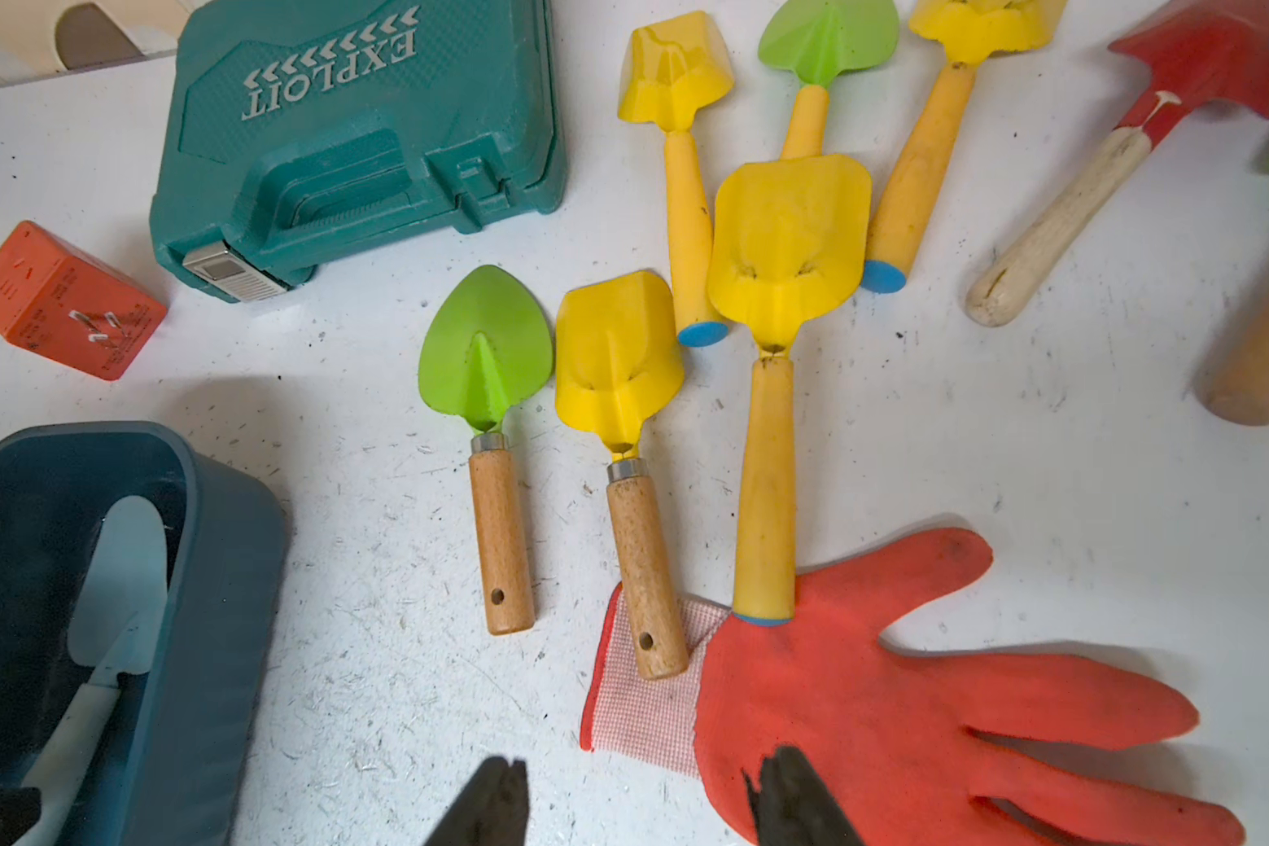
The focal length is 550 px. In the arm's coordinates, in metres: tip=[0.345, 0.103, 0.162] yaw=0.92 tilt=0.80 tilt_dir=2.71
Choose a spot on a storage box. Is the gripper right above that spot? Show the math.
Storage box: at (208, 592)
Going straight down, the gripper lands at: (705, 717)
Gap right in the picture ≈ -0.221 m
Gap up in the picture ≈ 0.046 m
Picture right, in the arm's axes = (cos(yaw), sin(yaw)) = (cos(0.92), sin(0.92)) = (0.606, 0.796)
Picture up, in the arm's axes = (-sin(yaw), cos(yaw)) = (-0.796, 0.606)
Move = gap right × picture right + gap up × picture up = -0.221 × (0.606, 0.796) + 0.046 × (-0.796, 0.606) = (-0.171, -0.148) m
Target = tip + move = (0.345, 0.103) + (-0.171, -0.148) = (0.174, -0.045) m
Length of the move = √((-0.171)² + (-0.148)²) = 0.226 m
Lined up (within 0.02 m)? 0.226 ≥ 0.02, so no
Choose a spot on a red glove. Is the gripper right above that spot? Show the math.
Red glove: at (935, 744)
Going straight down, the gripper lands at: (705, 717)
Gap right in the picture ≈ 0.085 m
Gap up in the picture ≈ -0.007 m
Picture right, in the arm's axes = (cos(yaw), sin(yaw)) = (cos(0.92), sin(0.92)) = (0.606, 0.796)
Picture up, in the arm's axes = (-sin(yaw), cos(yaw)) = (-0.796, 0.606)
Move = gap right × picture right + gap up × picture up = 0.085 × (0.606, 0.796) + (-0.007) × (-0.796, 0.606) = (0.057, 0.063) m
Target = tip + move = (0.345, 0.103) + (0.057, 0.063) = (0.402, 0.166) m
Length of the move = √(0.057² + 0.063²) = 0.085 m
Lined up (within 0.02 m)? 0.085 ≥ 0.02, so no
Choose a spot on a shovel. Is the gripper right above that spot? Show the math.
Shovel: at (115, 582)
Going straight down, the gripper lands at: (705, 717)
Gap right in the picture ≈ -0.330 m
Gap up in the picture ≈ 0.058 m
Picture right, in the arm's axes = (cos(yaw), sin(yaw)) = (cos(0.92), sin(0.92)) = (0.606, 0.796)
Picture up, in the arm's axes = (-sin(yaw), cos(yaw)) = (-0.796, 0.606)
Move = gap right × picture right + gap up × picture up = -0.330 × (0.606, 0.796) + 0.058 × (-0.796, 0.606) = (-0.246, -0.228) m
Target = tip + move = (0.345, 0.103) + (-0.246, -0.228) = (0.099, -0.125) m
Length of the move = √((-0.246)² + (-0.228)²) = 0.335 m
Lined up (within 0.02 m)? 0.335 ≥ 0.02, so no
